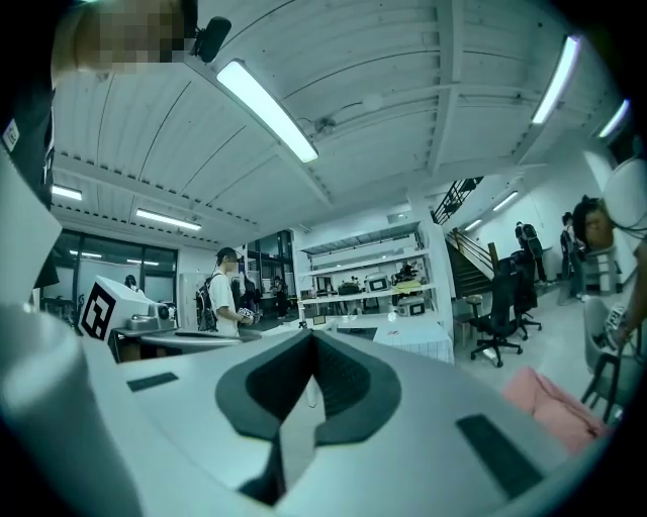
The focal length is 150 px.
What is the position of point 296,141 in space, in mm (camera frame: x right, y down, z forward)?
(-182, -1060, 1200)

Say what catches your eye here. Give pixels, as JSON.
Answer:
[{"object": "sofa", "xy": [550, 404]}]

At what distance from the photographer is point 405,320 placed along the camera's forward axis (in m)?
1.537

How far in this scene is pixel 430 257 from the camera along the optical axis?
5.996 ft

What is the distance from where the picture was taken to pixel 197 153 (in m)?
1.312

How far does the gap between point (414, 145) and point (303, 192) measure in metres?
1.814

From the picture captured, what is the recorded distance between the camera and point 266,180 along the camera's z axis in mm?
2023

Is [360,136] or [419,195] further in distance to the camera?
[419,195]

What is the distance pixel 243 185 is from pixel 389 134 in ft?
6.889

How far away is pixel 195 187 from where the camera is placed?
1802 millimetres

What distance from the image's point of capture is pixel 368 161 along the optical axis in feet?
6.263

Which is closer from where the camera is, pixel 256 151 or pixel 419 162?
pixel 256 151

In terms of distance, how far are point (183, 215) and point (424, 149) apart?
4124 mm

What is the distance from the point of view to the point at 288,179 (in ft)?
6.809

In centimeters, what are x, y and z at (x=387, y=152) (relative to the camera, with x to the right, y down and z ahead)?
(98.1, -144.2, 175.7)

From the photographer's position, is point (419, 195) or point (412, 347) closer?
point (412, 347)

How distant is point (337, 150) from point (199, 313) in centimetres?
414.5

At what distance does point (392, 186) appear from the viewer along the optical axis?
88.43 inches
